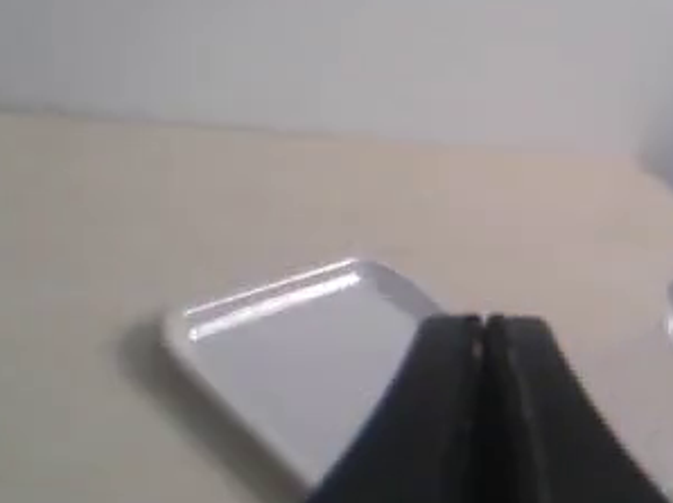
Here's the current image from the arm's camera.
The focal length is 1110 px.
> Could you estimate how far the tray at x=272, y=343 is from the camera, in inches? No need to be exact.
23 inches.
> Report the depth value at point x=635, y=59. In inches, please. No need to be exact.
Approximately 38 inches.
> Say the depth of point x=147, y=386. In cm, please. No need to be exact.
52 centimeters, roughly.
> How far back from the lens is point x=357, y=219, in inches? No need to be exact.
Looks like 29 inches.
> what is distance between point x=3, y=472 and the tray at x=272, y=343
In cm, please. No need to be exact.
About 16 centimeters, straight-line.
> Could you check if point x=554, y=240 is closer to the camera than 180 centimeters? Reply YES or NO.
YES.
